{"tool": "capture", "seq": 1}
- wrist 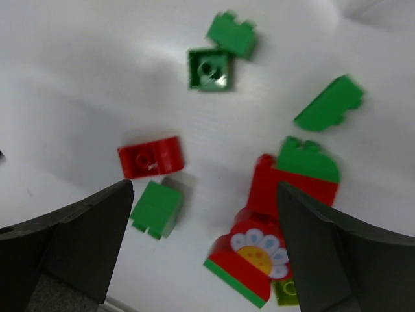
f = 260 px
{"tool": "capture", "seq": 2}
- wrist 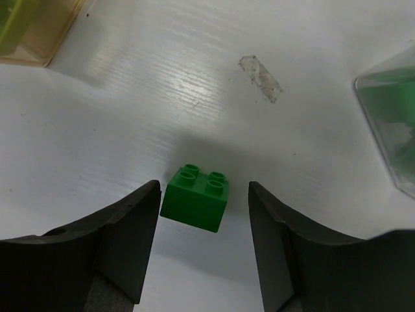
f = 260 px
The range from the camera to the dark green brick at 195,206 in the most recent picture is 13.0 cm.
